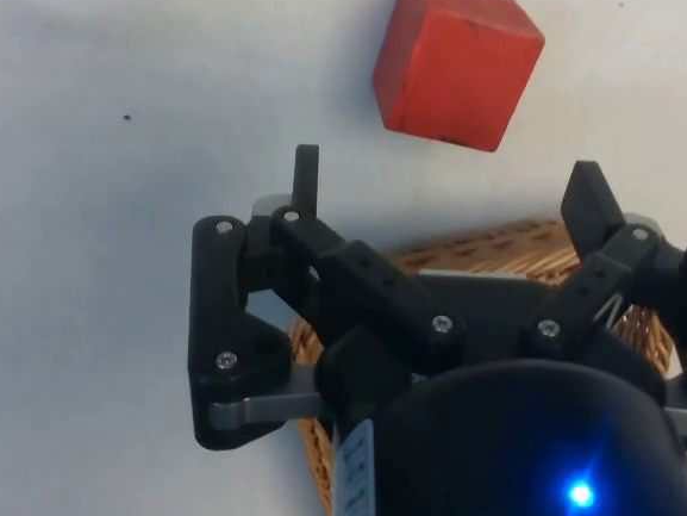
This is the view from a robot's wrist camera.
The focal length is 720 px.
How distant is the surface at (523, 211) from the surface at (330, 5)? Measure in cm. 15 cm
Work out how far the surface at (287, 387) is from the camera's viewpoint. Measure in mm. 145 mm
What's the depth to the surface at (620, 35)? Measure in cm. 32 cm
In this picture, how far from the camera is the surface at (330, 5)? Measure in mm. 304 mm
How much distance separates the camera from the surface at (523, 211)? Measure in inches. 15 in
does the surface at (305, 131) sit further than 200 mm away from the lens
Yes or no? yes
